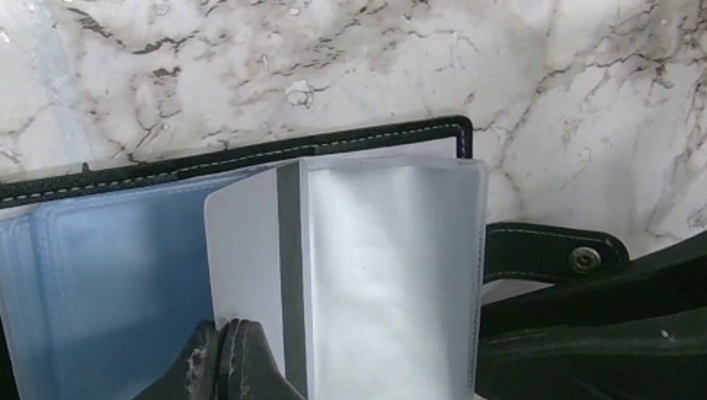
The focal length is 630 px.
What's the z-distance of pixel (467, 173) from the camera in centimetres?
Around 18.9 cm
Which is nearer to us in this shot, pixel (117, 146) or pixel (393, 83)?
Pixel (117, 146)
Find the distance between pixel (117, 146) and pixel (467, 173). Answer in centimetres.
Around 9.8 cm
